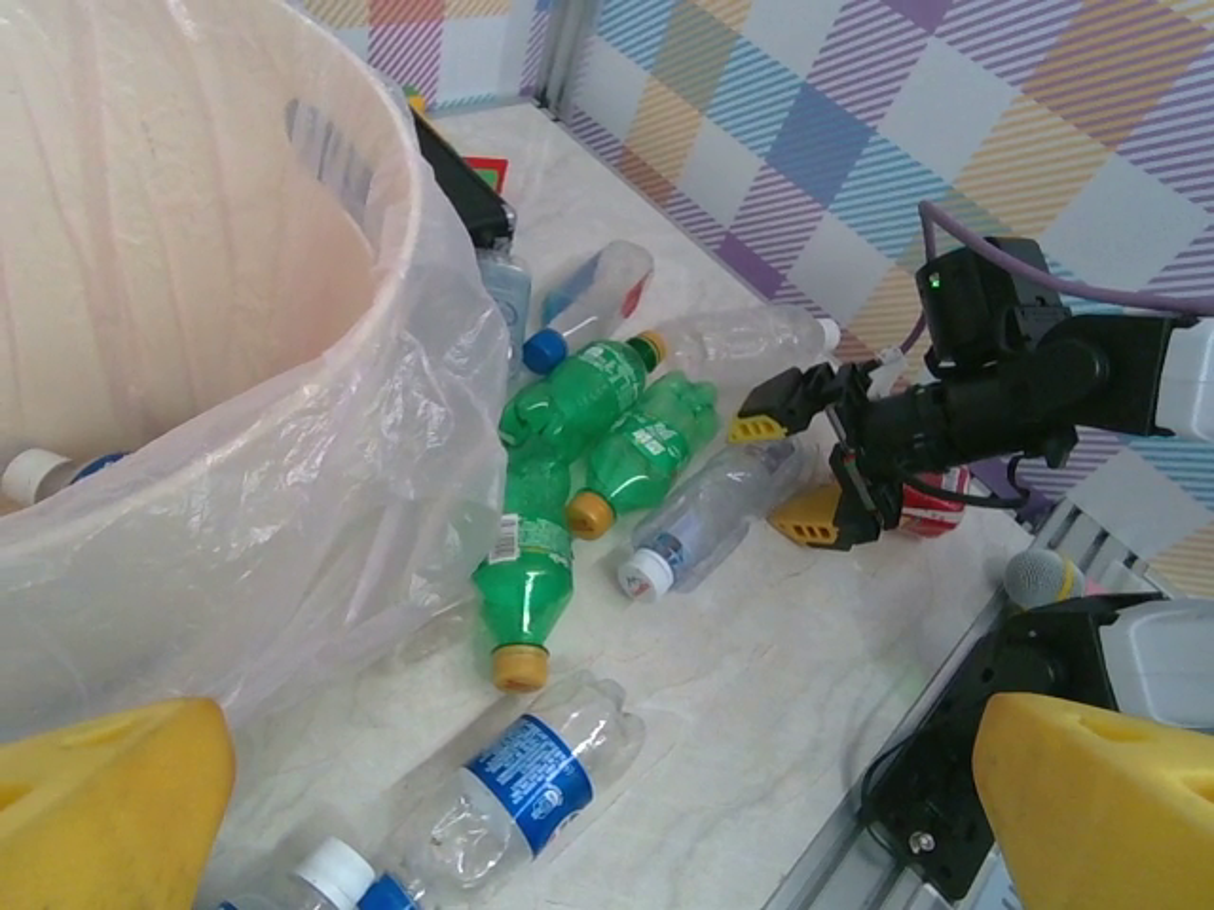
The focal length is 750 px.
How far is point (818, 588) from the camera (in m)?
0.545
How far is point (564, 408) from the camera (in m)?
0.502
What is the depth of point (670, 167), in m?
0.863
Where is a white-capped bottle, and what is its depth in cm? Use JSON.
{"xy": [731, 349], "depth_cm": 60.1}
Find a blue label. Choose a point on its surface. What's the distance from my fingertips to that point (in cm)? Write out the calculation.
Where the fingertips would meet: pixel (602, 739), depth ≈ 9.3 cm
Blue label: pixel (528, 768), depth ≈ 35.4 cm
Ahead = object depth - fingertip depth = 35.4 - 9.3 = 26.1 cm
Right of the fingertips ≈ -3.3 cm
Down from the fingertips ≈ 11.3 cm
Total distance = sqrt(ahead^2 + right^2 + down^2) = sqrt(26.1^2 + (-3.3)^2 + 11.3^2) = 28.6 cm
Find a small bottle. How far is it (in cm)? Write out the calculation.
Position in the image: (744, 482)
Edge pixels: (681, 486), (738, 544)
Size in the image = sqrt((738 - 681)^2 + (544 - 486)^2) = 81 px
Actual size ≈ 5.6 cm
Depth = focal length * actual size / size in the image = 750 * 5.6 / 81 = 51.9 cm
